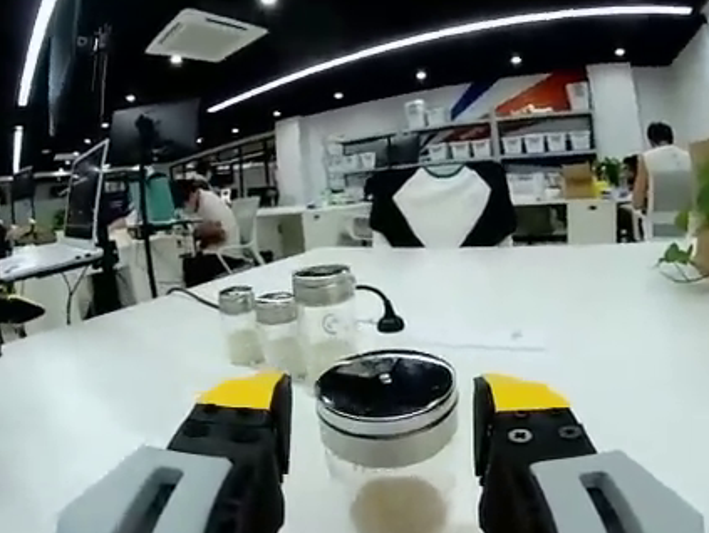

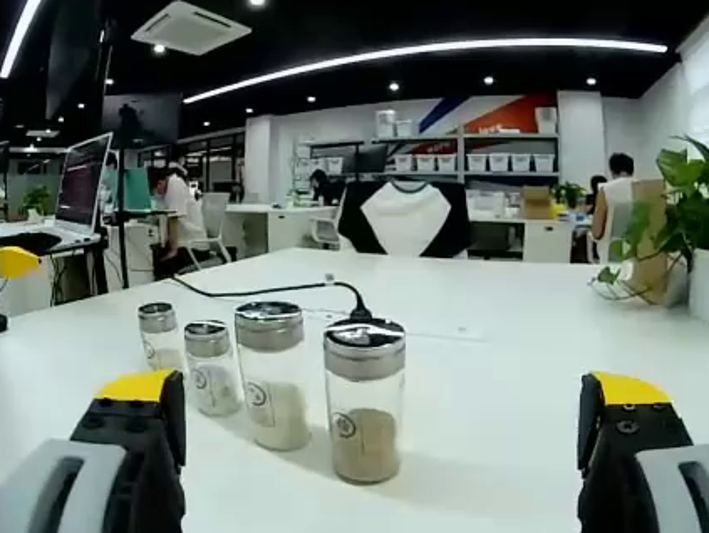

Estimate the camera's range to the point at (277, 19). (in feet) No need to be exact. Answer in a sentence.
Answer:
In this image, the depth of the point at (277, 19) is roughly 10 ft.
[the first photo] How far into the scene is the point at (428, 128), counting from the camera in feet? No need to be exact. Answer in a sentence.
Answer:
The point at (428, 128) appears at a camera distance of 16 ft.
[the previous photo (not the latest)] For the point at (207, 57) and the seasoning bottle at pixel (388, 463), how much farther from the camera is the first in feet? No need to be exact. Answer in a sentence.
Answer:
The difference in camera distance, the point at (207, 57) minus the seasoning bottle at pixel (388, 463), is 9 ft.
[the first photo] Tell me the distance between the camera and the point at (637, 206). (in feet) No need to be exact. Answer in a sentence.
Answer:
Looking through the camera, the point at (637, 206) is about 6 ft away.
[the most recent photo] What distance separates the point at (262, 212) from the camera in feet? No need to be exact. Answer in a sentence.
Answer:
The range from the camera to the point at (262, 212) is 12 ft.
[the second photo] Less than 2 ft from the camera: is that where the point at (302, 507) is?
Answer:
Yes
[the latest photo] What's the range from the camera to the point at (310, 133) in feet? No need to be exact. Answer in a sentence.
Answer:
The depth of the point at (310, 133) is 18 ft.
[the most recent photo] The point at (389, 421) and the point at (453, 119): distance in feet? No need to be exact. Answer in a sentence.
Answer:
The real-world distance between the point at (389, 421) and the point at (453, 119) is approximately 18 ft.
